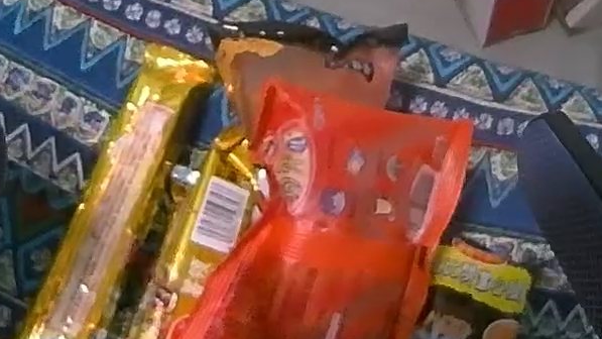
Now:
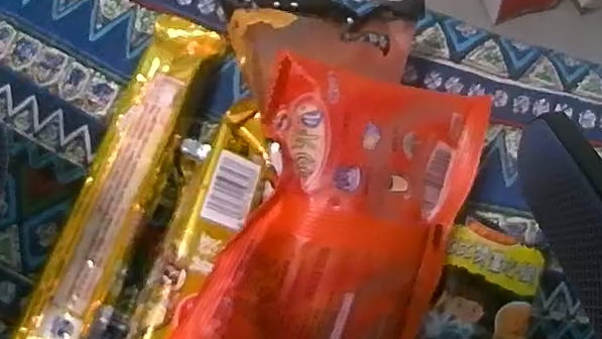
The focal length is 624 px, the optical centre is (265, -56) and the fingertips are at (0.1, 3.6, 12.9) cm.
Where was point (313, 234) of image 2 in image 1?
[301, 255]
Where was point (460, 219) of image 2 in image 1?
[446, 240]
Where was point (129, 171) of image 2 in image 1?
[121, 196]
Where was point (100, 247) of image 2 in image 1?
[93, 271]
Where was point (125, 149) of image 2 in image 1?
[117, 176]
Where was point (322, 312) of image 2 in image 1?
[312, 330]
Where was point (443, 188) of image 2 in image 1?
[427, 209]
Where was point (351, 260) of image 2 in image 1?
[339, 280]
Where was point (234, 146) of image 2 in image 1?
[223, 172]
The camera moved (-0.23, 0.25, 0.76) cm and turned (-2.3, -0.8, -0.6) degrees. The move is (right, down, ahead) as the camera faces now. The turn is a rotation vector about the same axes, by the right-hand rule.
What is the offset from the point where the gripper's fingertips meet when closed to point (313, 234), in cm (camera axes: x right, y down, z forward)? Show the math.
Match in image 1: (301, 255)
Lens distortion: too large to triangulate
Estimated depth ≈ 21.5 cm
Right of the camera ≈ 1.8 cm
Down from the camera ≈ 10.8 cm
Offset = (right, down, depth) − fingertips = (1.8, 10.8, 21.5) − (0.1, 3.6, 12.9) = (1.7, 7.2, 8.6) cm
If I closed now, would that point be between the fingertips? no
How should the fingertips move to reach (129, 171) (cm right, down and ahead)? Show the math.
Match in image 1: (121, 196)
Lens distortion: too large to triangulate
Estimated depth ≈ 29.2 cm
Right of the camera ≈ -6.8 cm
Down from the camera ≈ 11.3 cm
Offset = (right, down, depth) − fingertips = (-6.8, 11.3, 29.2) − (0.1, 3.6, 12.9) = (-6.9, 7.7, 16.3) cm
If I closed now, would that point be between the fingertips? no
